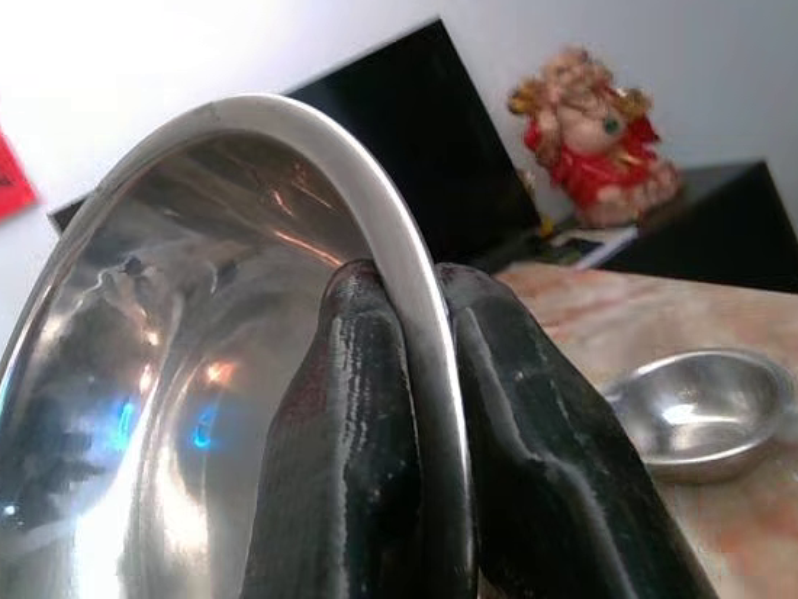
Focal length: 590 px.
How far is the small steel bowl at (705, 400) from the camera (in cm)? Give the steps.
Actual span ≈ 8.6 cm
Opposite edges: (678, 354), (746, 467)
Span in pixels = √((746 - 678)² + (467 - 354)²) = 132 px
Depth = focal length · actual span / span in pixels = 590 · 8.6 / 132 = 38.4 cm
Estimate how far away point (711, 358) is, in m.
0.40
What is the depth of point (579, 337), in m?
0.64
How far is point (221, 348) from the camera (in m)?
0.16
